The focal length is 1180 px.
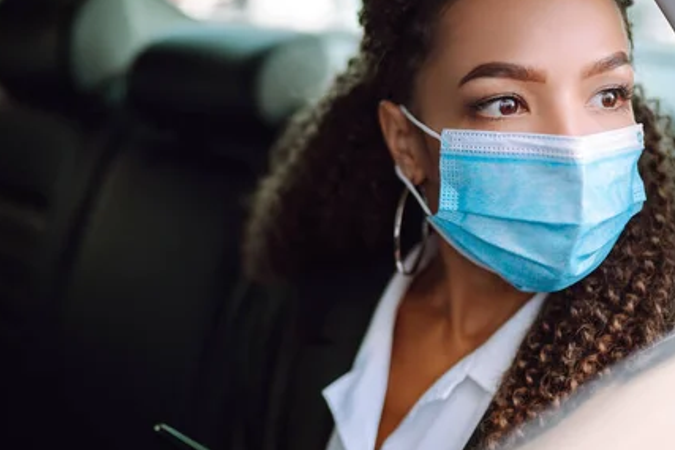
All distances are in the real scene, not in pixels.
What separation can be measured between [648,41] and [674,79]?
0.13m

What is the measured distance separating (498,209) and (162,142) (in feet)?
3.46

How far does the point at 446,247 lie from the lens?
1233 millimetres

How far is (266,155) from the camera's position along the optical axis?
186cm

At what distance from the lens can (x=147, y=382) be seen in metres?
1.85

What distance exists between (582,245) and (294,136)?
667 mm

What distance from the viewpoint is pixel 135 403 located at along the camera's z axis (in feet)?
6.14

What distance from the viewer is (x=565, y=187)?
1.02m

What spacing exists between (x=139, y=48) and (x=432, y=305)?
949 mm

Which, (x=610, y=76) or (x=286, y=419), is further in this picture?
(x=286, y=419)

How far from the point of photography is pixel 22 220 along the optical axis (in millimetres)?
2203

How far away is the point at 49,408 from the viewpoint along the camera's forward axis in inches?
79.8

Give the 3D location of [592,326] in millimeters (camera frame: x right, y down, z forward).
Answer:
(226, 90, 1055)

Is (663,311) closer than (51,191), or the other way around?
(663,311)

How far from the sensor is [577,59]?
998 millimetres

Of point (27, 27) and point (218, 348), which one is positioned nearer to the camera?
point (218, 348)

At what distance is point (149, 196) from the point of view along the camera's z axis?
77.8 inches

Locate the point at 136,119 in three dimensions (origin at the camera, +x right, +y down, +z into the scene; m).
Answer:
(-0.35, -0.19, 2.05)

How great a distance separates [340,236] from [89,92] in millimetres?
811

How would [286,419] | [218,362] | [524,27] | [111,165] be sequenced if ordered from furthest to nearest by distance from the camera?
[111,165] → [218,362] → [286,419] → [524,27]

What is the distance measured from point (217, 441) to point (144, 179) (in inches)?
20.9

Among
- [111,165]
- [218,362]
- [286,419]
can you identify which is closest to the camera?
[286,419]

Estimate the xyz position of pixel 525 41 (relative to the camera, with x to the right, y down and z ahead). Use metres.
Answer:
(0.16, -0.16, 1.01)
